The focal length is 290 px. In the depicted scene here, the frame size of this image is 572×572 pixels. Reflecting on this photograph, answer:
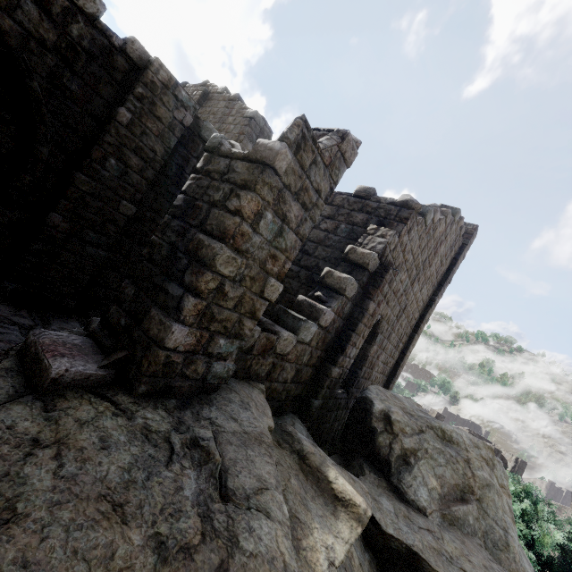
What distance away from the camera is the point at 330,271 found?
7.10 metres

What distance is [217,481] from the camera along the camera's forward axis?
251 centimetres

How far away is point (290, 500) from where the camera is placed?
3365 mm

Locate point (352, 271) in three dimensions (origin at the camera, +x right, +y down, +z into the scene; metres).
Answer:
(1.74, -0.39, 7.48)

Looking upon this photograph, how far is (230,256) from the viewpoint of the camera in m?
3.23

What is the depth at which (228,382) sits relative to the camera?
4492 millimetres

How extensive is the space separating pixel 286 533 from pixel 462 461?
813 centimetres

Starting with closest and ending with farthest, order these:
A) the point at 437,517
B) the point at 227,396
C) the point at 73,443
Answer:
the point at 73,443 < the point at 227,396 < the point at 437,517

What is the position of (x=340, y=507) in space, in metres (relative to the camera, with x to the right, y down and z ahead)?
(0.71, 2.92, 3.78)

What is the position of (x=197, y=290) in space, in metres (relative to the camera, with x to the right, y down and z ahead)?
(-0.96, 0.05, 3.11)

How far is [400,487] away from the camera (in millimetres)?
6375

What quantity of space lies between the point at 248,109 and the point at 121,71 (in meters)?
9.03

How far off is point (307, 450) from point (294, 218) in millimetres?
3513

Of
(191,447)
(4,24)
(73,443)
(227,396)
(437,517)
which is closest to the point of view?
(73,443)

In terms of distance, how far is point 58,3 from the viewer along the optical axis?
16.7ft

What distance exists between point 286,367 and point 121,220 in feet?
17.2

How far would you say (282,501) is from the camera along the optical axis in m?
2.68

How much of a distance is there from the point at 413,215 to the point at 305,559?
8128 mm

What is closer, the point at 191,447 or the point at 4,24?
the point at 191,447

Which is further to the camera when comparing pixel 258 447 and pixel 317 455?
pixel 317 455

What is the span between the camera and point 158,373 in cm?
313

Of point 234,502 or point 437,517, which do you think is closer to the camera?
point 234,502

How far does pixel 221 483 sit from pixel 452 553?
5858 millimetres
